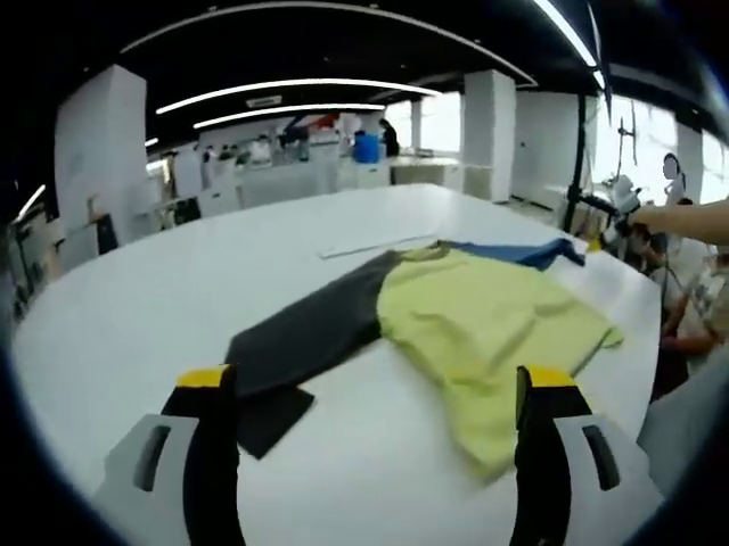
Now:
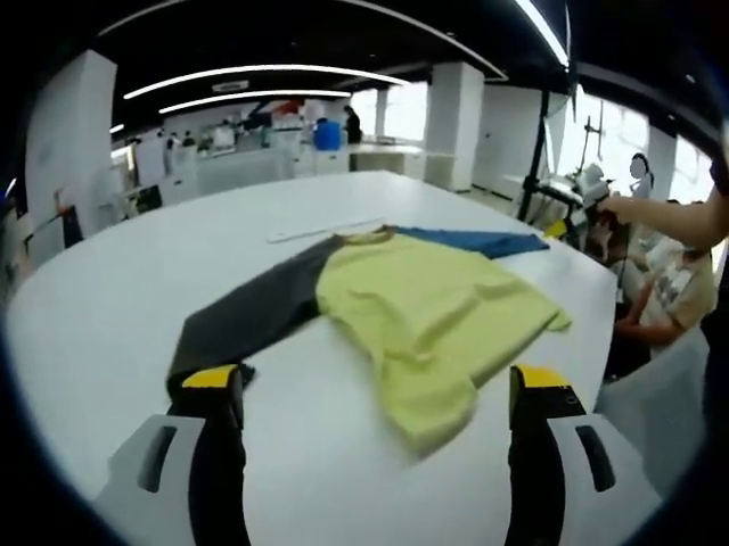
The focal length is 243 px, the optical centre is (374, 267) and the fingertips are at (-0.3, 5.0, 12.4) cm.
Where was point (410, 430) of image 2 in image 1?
[481, 457]
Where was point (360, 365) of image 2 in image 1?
[429, 392]
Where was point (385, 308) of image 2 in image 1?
[449, 330]
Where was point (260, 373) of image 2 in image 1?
[318, 400]
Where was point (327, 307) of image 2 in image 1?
[389, 329]
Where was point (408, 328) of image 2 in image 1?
[475, 351]
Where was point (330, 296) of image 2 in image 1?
[392, 317]
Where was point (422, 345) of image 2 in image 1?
[490, 369]
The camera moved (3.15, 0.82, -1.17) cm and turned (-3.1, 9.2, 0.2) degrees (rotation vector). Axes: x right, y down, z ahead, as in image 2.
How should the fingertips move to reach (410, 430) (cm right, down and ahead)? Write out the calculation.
Match in image 1: (481, 457)
Lens distortion: too large to triangulate
Depth by eye ≈ 16.8 cm
Right of the camera ≈ 3.0 cm
Down from the camera ≈ 13.7 cm
Offset = (right, down, depth) - fingertips = (3.0, 13.7, 16.8) - (-0.3, 5.0, 12.4) = (3.3, 8.7, 4.4) cm
Is that point where the fingertips would close? no
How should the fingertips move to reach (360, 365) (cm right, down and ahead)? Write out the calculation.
Match in image 1: (429, 392)
Lens distortion: too large to triangulate
Depth by eye ≈ 23.4 cm
Right of the camera ≈ -1.4 cm
Down from the camera ≈ 10.0 cm
Offset = (right, down, depth) - fingertips = (-1.4, 10.0, 23.4) - (-0.3, 5.0, 12.4) = (-1.1, 5.0, 11.0) cm
Is that point where the fingertips would close? no
